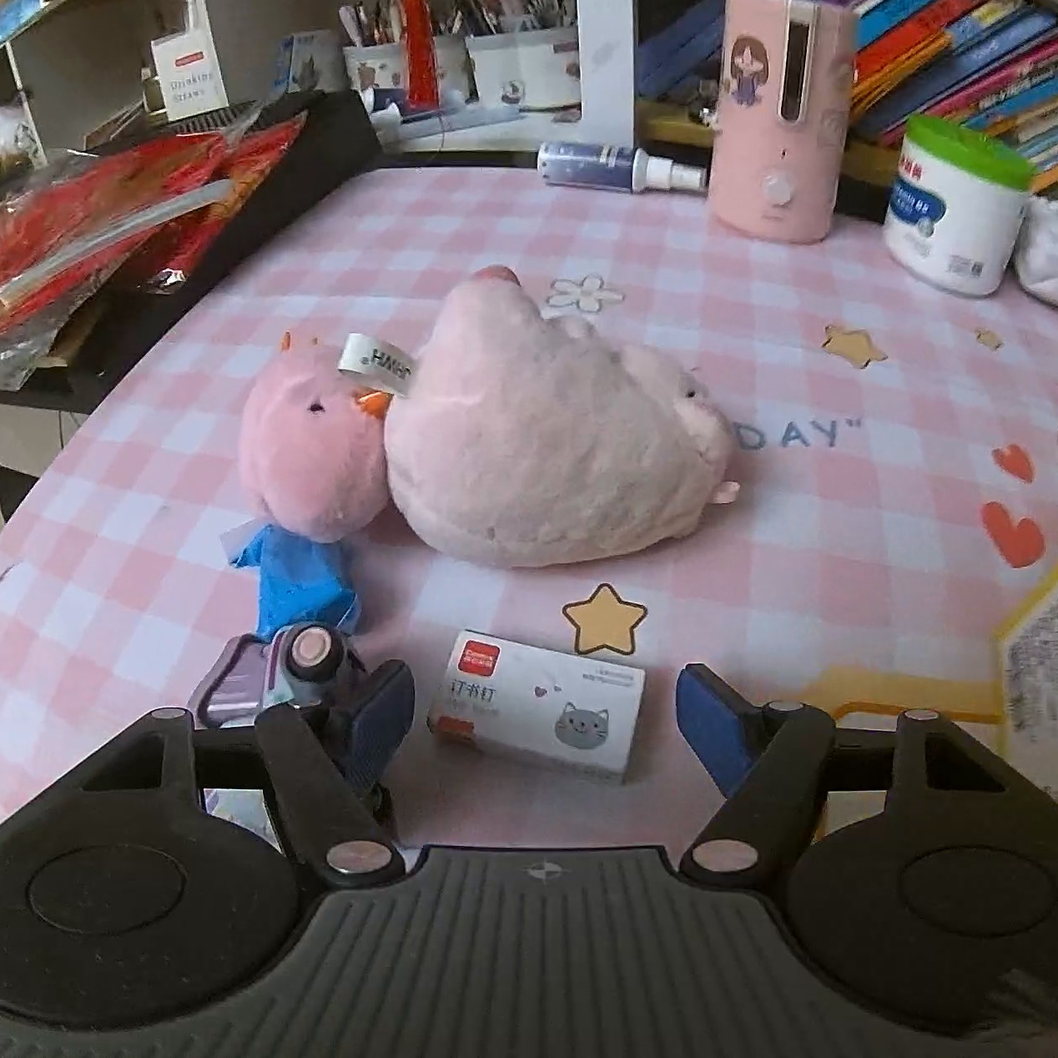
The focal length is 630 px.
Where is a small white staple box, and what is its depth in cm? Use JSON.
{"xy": [538, 707], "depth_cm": 16.4}
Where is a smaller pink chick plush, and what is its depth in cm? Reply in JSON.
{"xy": [312, 449], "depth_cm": 17.3}
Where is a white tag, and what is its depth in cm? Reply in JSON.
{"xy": [375, 355], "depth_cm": 15.1}
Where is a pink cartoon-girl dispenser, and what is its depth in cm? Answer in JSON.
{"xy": [779, 113], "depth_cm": 27.7}
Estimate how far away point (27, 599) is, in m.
0.206
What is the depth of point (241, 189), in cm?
33.6
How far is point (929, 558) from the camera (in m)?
0.200
